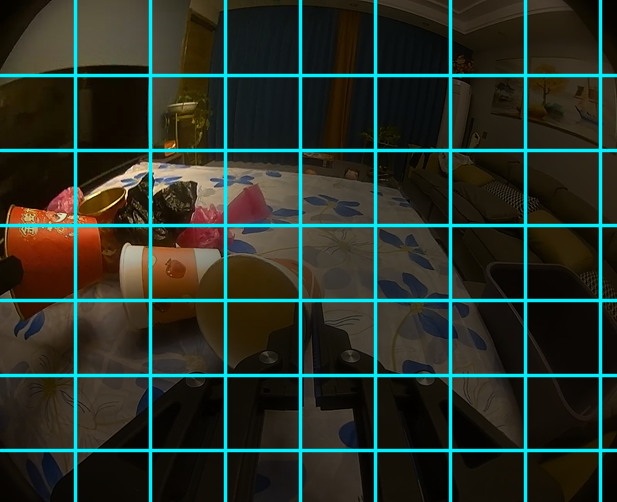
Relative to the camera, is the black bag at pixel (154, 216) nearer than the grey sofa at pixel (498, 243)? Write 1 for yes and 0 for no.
1
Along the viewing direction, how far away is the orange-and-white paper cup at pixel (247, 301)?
Approx. 141 mm
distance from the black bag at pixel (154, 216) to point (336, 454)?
Approx. 249 mm
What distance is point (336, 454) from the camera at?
Approx. 107 mm
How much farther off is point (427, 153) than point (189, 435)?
Approx. 2230 mm
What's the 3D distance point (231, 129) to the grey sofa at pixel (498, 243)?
Approx. 3291 mm
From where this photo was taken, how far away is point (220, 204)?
Approx. 381 mm
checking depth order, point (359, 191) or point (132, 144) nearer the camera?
Point (359, 191)
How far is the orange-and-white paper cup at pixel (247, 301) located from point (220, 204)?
Approx. 287 mm
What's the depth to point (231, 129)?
Approx. 2902 mm
